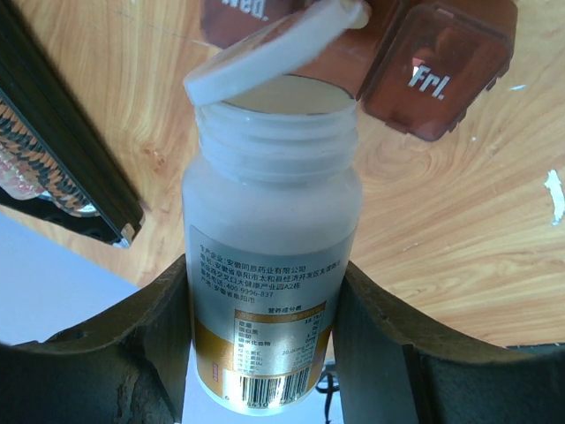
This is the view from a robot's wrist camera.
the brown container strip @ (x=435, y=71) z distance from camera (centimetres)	10.4
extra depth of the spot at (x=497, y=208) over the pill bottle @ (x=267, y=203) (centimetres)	8.3
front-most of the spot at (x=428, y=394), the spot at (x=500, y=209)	spot at (x=428, y=394)
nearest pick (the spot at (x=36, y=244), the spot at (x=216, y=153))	spot at (x=216, y=153)
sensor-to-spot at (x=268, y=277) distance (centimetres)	9.4
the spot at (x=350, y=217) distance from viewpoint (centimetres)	9.5
